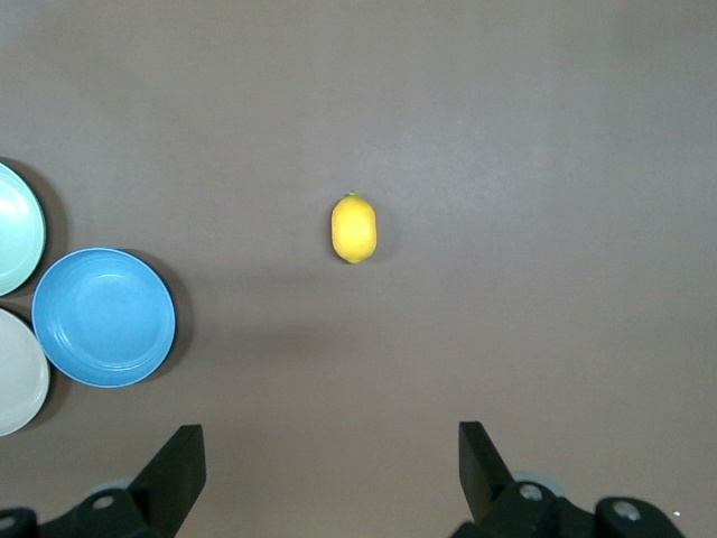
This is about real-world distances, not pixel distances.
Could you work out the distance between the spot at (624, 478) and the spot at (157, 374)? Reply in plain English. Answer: About 71.1 cm.
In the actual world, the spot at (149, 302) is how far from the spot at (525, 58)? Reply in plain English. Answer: It's about 60.7 cm.
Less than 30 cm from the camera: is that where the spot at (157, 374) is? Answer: No.
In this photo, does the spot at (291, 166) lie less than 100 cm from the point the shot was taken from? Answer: Yes.
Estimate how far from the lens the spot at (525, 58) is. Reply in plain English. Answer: It's about 56.9 cm away.
